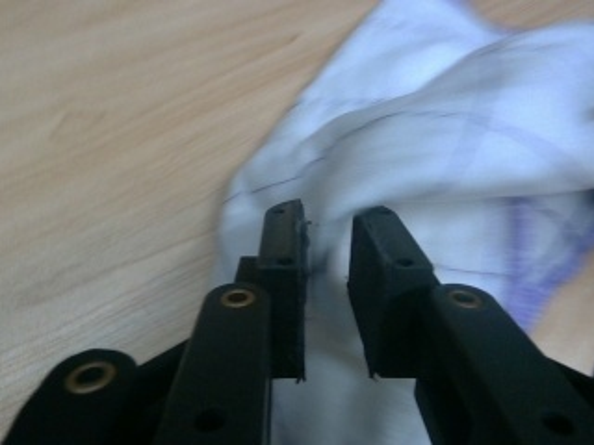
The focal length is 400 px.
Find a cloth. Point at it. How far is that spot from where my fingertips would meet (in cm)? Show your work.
Where the fingertips would meet: at (324, 249), depth ≈ 11.4 cm
Cloth: at (463, 121), depth ≈ 11.1 cm
Forward = object depth − fingertip depth = 11.1 − 11.4 = -0.3 cm
Right of the fingertips ≈ 3.8 cm
Down from the fingertips ≈ -3.6 cm
Distance = √(forward² + right² + down²) = √((-0.3)² + 3.8² + (-3.6)²) = 5.2 cm
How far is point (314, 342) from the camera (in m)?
0.105
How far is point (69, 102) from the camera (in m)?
0.158
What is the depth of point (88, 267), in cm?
13.2
